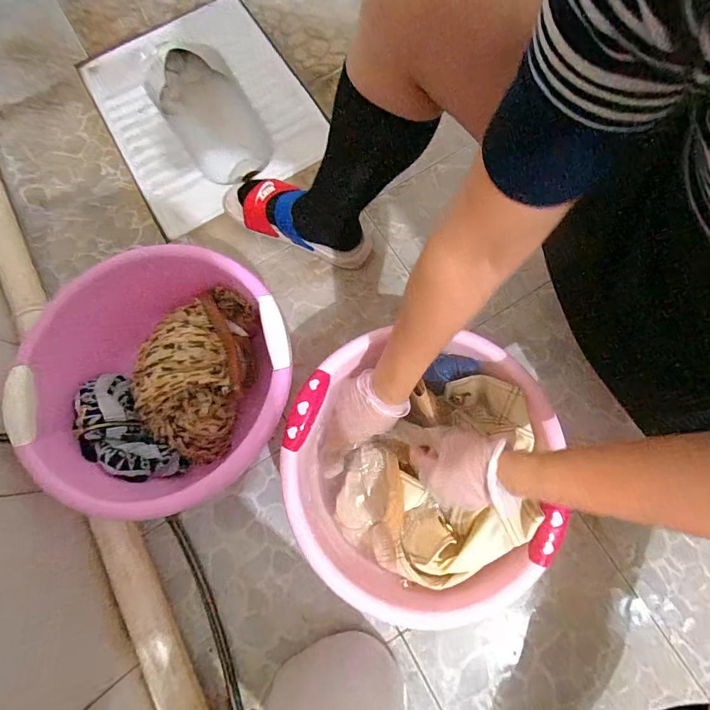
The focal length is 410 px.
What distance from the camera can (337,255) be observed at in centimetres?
67.7

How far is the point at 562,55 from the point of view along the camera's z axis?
0.629ft

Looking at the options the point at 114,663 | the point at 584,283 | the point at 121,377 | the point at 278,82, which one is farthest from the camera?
the point at 278,82

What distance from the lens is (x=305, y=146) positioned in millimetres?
759

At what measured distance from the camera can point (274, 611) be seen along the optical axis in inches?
24.00

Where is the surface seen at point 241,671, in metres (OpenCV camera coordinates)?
(-0.151, 0.421, 0.600)

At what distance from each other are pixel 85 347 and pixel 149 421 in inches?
5.25

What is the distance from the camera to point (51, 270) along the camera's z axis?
2.452 feet

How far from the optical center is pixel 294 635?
598mm

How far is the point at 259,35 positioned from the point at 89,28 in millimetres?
369

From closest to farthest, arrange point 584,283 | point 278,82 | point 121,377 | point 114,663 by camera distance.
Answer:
point 584,283
point 114,663
point 121,377
point 278,82

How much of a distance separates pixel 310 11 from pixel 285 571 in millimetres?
1034

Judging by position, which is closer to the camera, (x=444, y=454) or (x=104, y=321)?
(x=444, y=454)

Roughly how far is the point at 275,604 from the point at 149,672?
159 mm

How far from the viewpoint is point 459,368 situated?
1.774 feet

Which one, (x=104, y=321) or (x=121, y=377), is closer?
(x=104, y=321)

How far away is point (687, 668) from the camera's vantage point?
1.835 ft

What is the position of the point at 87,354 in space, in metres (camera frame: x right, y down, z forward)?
(-0.367, -0.005, 0.590)

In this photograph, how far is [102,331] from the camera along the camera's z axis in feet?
1.928

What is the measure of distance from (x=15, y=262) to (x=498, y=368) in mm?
804

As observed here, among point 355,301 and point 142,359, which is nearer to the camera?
point 142,359

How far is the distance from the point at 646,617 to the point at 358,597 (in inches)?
16.78

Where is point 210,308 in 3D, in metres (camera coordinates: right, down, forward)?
(-0.204, -0.070, 0.597)
